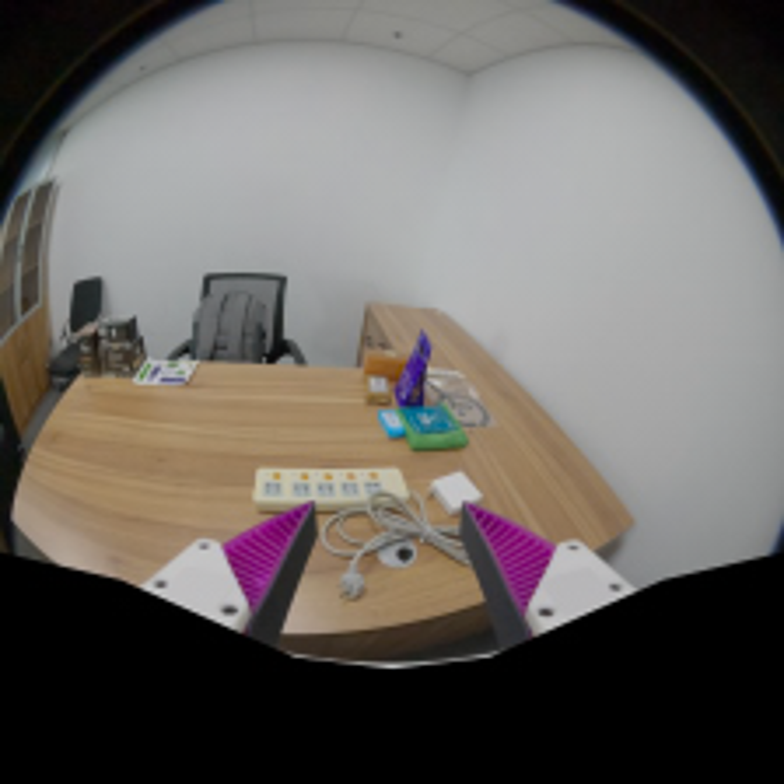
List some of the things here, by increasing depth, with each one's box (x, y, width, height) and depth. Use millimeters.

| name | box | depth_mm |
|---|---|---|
| white power strip | [252, 469, 158, 42] | 467 |
| coiled gray cable | [318, 490, 151, 108] | 479 |
| white square adapter | [430, 472, 53, 42] | 554 |
| paper booklet | [133, 357, 67, 28] | 683 |
| green packet | [399, 402, 70, 50] | 712 |
| blue packet | [378, 410, 28, 28] | 717 |
| blue packet | [406, 406, 52, 28] | 747 |
| purple snack bag | [396, 329, 34, 77] | 782 |
| brown cardboard box | [364, 350, 46, 32] | 864 |
| coiled gray cable | [427, 378, 63, 49] | 891 |
| gray backpack | [192, 290, 74, 74] | 1107 |
| black office chair | [168, 273, 140, 91] | 1258 |

